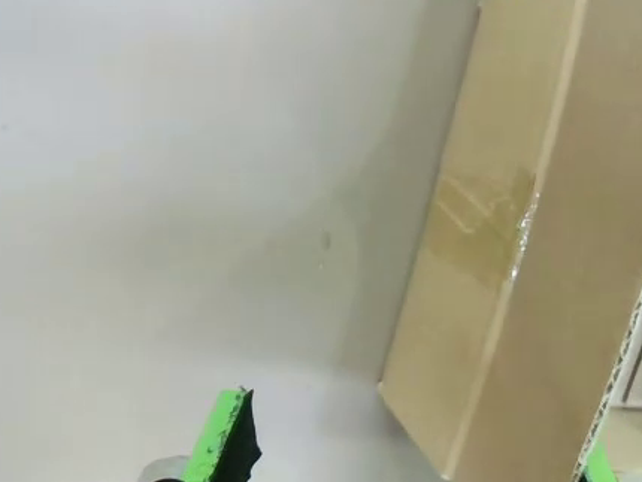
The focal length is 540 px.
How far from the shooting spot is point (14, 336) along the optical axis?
27.0 cm

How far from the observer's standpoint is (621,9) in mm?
133

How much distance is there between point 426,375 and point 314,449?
0.112 metres

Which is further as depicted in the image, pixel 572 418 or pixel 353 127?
pixel 353 127

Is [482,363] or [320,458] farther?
[320,458]

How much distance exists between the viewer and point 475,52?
291 millimetres

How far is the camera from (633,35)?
12.2 cm

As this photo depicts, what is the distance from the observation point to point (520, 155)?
8.49 inches

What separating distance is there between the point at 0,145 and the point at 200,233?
121 mm

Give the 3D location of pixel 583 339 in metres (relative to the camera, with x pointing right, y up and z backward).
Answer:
(0.063, -0.023, -0.119)

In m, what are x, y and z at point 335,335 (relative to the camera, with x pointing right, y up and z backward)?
(0.008, -0.055, -0.314)

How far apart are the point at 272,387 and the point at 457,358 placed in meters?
0.124

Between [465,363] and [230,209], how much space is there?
0.145m

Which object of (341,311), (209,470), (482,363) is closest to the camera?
(209,470)

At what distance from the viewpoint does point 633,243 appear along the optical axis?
0.104 meters

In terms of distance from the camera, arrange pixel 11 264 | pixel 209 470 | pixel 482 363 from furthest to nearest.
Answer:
pixel 11 264 > pixel 482 363 > pixel 209 470

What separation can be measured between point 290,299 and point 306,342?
2.8 cm

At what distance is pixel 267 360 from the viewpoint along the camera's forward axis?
1.006 ft

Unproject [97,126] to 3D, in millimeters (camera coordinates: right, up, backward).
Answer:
(-116, 61, -263)

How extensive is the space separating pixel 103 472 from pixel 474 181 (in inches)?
10.72

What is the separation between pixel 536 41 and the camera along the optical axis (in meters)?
0.220

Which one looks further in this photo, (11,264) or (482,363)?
(11,264)

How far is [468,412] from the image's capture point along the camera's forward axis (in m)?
0.207
